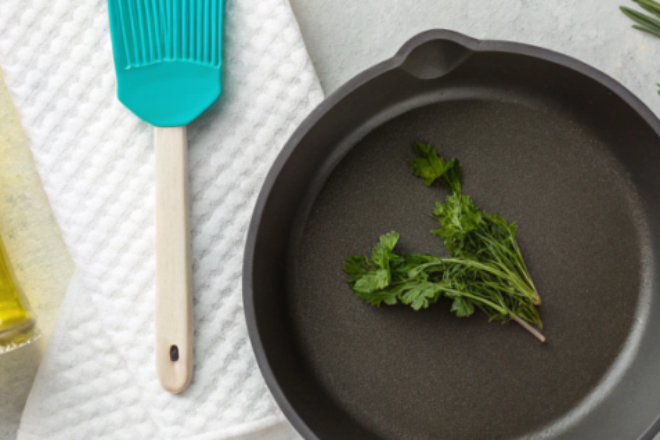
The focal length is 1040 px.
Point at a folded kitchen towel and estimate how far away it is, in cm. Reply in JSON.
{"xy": [47, 25], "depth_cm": 45.8}
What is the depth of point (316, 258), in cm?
47.0
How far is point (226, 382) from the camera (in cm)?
45.3
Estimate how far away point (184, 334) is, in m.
0.443
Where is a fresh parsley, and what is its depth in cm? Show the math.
Position in the image: (464, 260)
Endpoints: (385, 234), (541, 299)
Size in pixels = √((541 - 385)² + (299 - 234)²) = 169 px
Actual size ≈ 7.3 cm
Depth = focal length · actual size / size in pixels = 1040 · 7.3 / 169 = 44.9 cm
